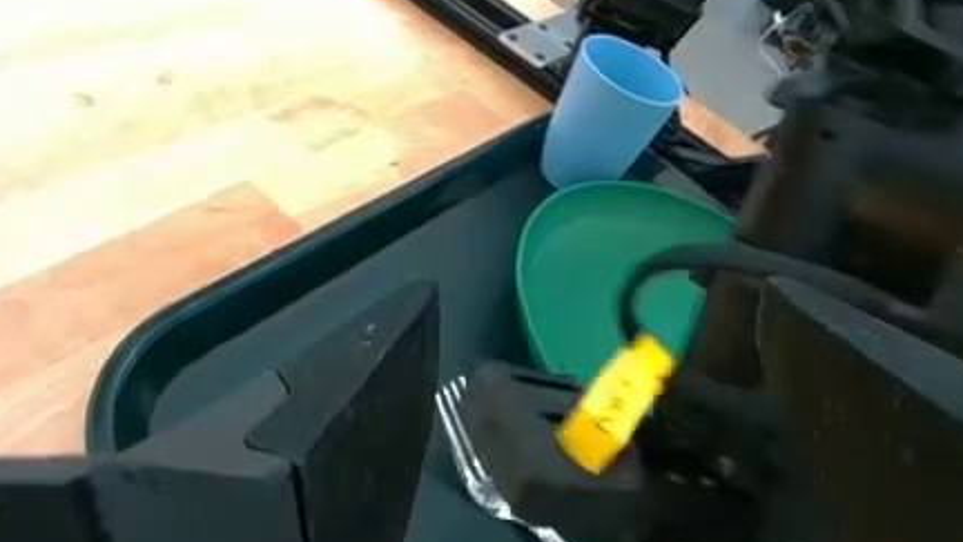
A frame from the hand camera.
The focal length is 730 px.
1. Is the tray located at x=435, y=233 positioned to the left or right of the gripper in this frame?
My answer: left.
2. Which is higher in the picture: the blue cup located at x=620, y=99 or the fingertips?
In the picture, the blue cup located at x=620, y=99 appears higher than the fingertips.
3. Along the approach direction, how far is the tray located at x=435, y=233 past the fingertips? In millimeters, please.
That'd be 324 mm.
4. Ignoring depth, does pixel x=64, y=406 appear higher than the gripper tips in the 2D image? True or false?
False.
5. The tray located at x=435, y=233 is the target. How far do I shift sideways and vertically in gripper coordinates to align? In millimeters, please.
In gripper coordinates, pointing the fingers straight at the tray located at x=435, y=233 calls for a shift of 74 mm to the left and 122 mm down.
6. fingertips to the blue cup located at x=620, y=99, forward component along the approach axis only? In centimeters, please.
Still 38.4 cm.
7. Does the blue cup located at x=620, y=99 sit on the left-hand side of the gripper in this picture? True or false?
false
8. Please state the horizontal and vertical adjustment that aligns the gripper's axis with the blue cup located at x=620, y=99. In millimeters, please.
You'd move 46 mm to the right and 49 mm down.
